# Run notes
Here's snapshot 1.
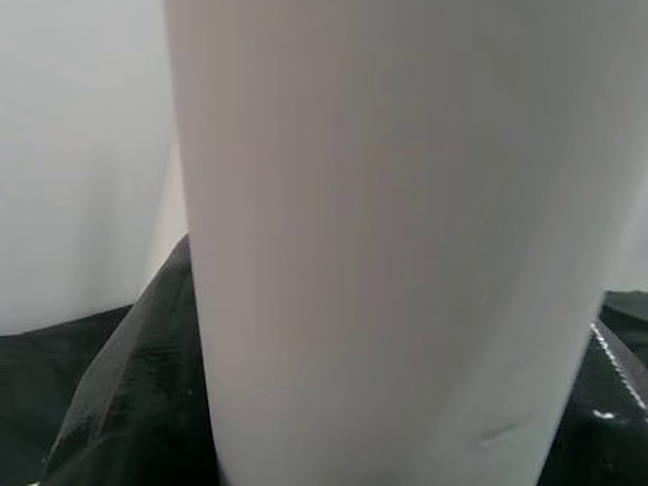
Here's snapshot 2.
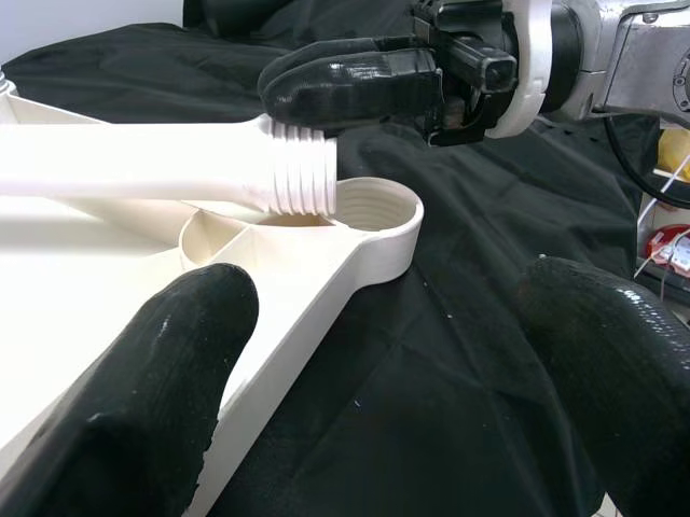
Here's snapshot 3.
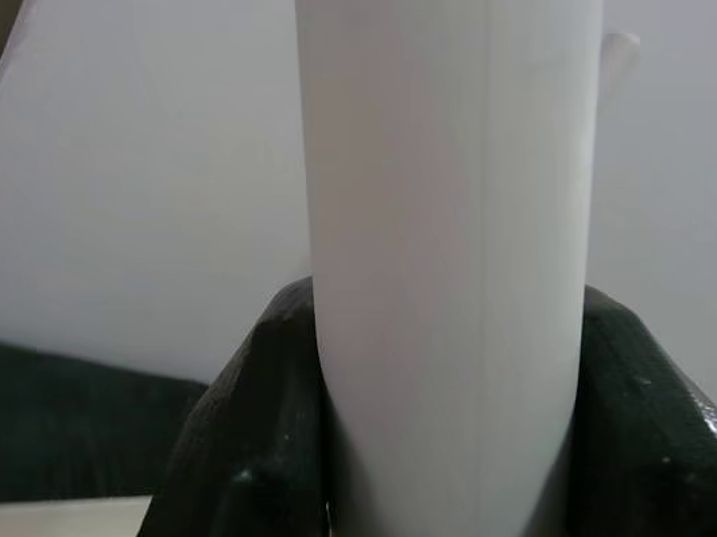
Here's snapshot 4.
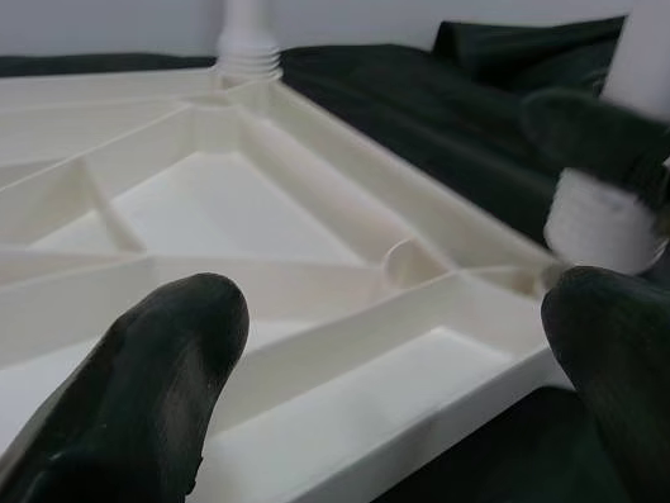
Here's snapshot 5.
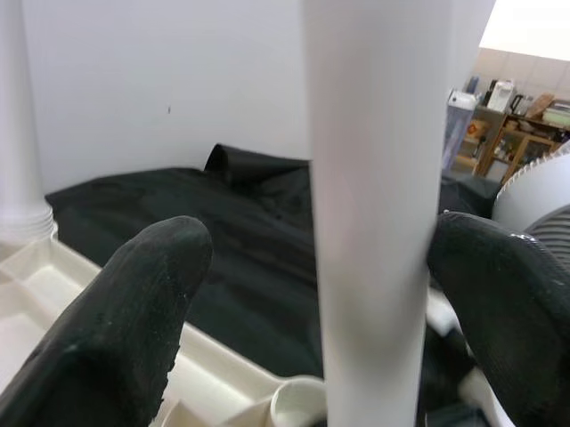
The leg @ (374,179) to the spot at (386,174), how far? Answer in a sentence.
distance from the leg @ (374,179) to the spot at (386,174) is roughly 3 millimeters
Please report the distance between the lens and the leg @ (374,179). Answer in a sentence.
Looking through the camera, the leg @ (374,179) is about 81 millimeters away.
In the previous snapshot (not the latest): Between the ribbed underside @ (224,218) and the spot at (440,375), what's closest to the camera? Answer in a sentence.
Between the ribbed underside @ (224,218) and the spot at (440,375), the one more in the foreground is the spot at (440,375).
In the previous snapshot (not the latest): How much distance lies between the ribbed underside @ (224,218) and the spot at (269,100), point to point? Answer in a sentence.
The ribbed underside @ (224,218) and the spot at (269,100) are 125 millimeters apart.
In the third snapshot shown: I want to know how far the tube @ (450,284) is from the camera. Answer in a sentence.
In camera coordinates, the tube @ (450,284) has a depth of 56 millimeters.
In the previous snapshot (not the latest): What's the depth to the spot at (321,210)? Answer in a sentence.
The z-distance from the camera to the spot at (321,210) is 296 millimeters.
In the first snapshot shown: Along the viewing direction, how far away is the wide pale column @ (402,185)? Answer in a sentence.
The camera depth at the wide pale column @ (402,185) is 54 millimeters.
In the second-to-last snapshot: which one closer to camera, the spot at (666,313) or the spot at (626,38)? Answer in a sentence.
Looking at the spot at (666,313) and the spot at (626,38), what sits nearer the lens is the spot at (666,313).
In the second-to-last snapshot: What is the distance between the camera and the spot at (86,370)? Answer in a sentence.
The range from the camera to the spot at (86,370) is 64 millimeters.
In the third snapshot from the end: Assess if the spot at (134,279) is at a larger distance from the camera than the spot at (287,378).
yes
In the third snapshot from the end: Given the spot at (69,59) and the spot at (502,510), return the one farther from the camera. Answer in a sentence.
Comparing the spot at (69,59) with the spot at (502,510), the object at greater depth is the spot at (69,59).
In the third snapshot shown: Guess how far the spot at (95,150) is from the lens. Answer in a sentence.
The range from the camera to the spot at (95,150) is 351 millimeters.
